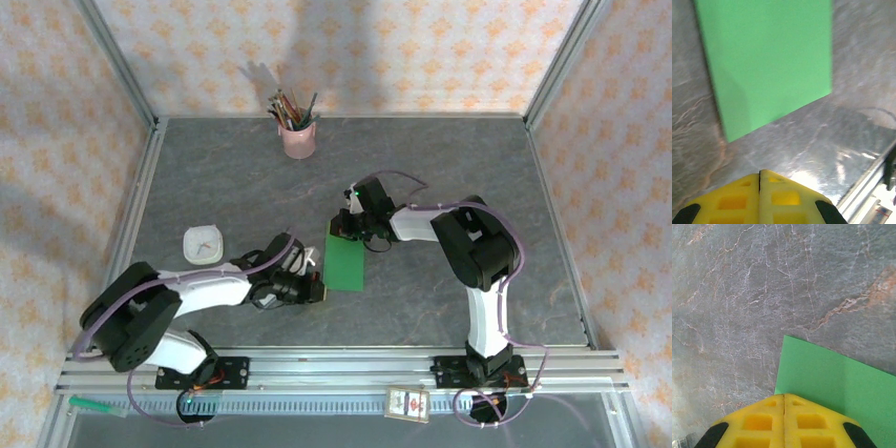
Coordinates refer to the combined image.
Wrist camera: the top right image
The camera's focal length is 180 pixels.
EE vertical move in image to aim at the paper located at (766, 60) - Up
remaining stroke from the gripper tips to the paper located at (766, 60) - 1.3 inches
